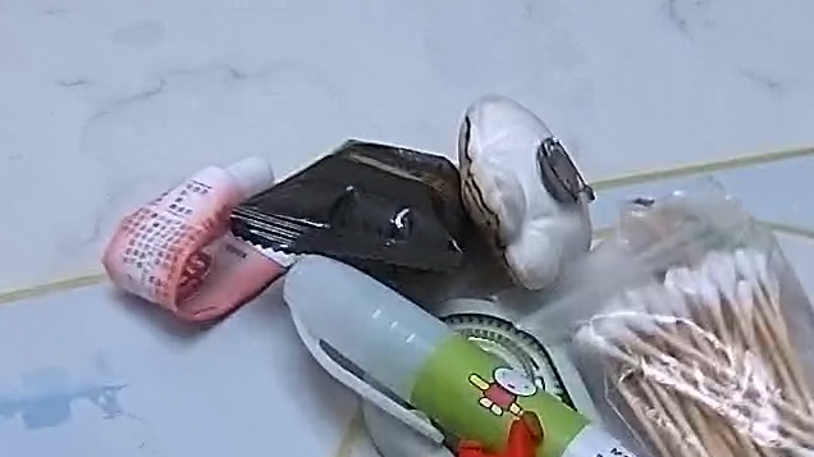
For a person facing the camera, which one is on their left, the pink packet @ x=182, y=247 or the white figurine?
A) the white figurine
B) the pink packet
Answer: A)
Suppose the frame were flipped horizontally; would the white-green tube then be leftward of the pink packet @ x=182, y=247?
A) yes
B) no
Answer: A)
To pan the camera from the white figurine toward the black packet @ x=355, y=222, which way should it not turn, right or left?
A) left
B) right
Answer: B)
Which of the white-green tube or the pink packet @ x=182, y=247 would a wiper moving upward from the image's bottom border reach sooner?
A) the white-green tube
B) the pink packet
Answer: A)
